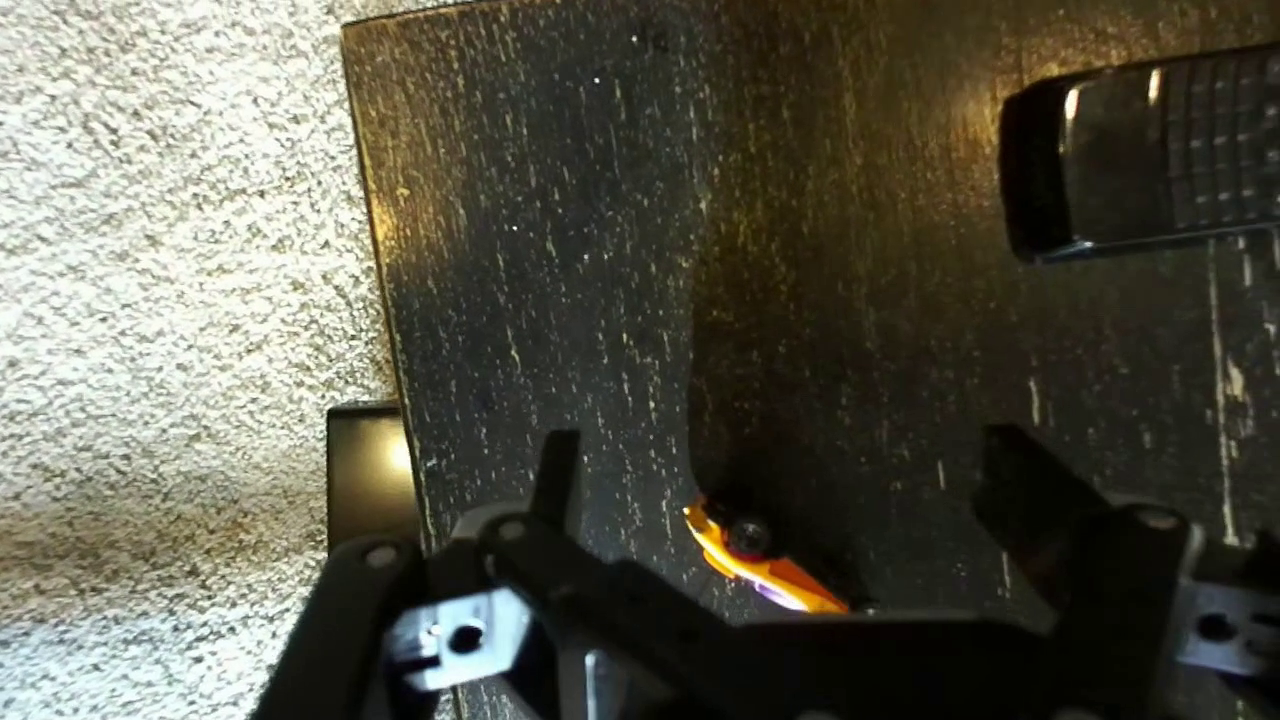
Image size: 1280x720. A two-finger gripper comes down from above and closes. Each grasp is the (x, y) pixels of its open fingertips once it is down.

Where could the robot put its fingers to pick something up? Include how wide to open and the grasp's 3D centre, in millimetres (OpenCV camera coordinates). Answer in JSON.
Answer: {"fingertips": [[724, 596], [776, 496]], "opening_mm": 37, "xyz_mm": [34, 59, 240]}

